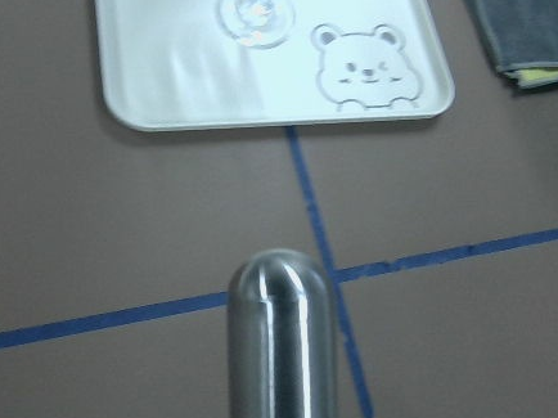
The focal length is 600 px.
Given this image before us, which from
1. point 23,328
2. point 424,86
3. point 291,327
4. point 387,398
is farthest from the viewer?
point 424,86

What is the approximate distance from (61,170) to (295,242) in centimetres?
18.0

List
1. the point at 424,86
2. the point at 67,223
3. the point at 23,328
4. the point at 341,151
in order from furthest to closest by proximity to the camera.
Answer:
the point at 424,86 > the point at 341,151 > the point at 67,223 > the point at 23,328

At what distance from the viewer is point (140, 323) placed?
0.400m

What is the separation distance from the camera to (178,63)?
0.476 meters

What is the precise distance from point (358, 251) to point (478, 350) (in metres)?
0.121

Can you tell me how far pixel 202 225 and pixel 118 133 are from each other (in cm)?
9.5

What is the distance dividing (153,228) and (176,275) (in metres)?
0.038

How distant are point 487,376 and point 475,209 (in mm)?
139

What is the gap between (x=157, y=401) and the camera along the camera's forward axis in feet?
1.264

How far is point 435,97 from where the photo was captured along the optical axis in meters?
0.554

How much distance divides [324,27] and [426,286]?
0.801ft

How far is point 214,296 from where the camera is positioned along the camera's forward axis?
1.387 feet

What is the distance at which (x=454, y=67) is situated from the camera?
22.79 inches

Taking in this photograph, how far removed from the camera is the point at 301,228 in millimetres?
466

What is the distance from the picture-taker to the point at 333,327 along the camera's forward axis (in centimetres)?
10.6

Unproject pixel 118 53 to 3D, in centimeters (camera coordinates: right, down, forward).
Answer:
(-12.6, -12.2, 46.0)

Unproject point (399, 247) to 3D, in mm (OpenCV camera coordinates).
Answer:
(96, 31, 489)

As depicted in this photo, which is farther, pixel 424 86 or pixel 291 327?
pixel 424 86

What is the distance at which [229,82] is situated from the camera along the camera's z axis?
1.599 feet

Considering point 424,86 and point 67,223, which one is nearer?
point 67,223

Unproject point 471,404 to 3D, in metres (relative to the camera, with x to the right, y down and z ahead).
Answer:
(0.143, 0.146, 0.463)
